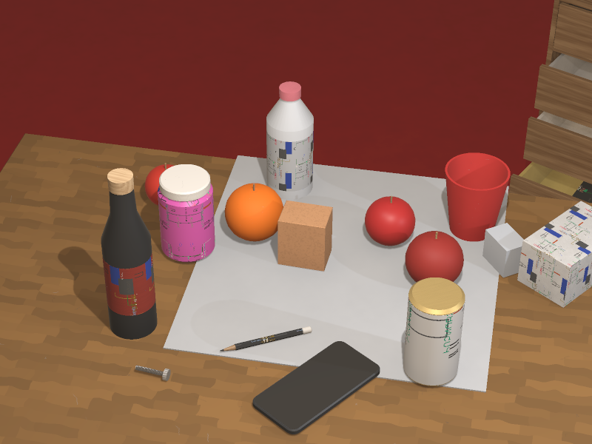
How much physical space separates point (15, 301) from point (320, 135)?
2.016 meters

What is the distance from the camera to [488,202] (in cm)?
181.0

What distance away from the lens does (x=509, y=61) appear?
13.171 ft

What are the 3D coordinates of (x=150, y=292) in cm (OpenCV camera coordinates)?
(-17.9, 8.7, 167.9)

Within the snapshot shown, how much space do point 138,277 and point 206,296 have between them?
14.4 cm

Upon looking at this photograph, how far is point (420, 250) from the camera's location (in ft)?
5.728

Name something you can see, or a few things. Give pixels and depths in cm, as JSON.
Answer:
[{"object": "cup", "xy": [473, 203], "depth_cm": 180.8}, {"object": "pencil", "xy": [268, 339], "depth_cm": 169.5}]

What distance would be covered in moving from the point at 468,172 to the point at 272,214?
27.9cm

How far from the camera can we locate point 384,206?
1821 millimetres

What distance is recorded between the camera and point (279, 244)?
1.798 metres

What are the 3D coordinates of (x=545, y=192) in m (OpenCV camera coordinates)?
(0.567, -0.066, 3.099)

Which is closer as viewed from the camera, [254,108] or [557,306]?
[557,306]

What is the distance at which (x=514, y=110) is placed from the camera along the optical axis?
3.806 meters

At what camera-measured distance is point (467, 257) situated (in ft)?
6.014

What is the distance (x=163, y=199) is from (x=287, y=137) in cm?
20.7

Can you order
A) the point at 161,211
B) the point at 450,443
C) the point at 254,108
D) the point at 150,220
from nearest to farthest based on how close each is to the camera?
the point at 450,443 < the point at 161,211 < the point at 150,220 < the point at 254,108

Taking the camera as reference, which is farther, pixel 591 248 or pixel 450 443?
pixel 591 248

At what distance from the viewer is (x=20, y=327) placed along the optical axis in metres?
1.722
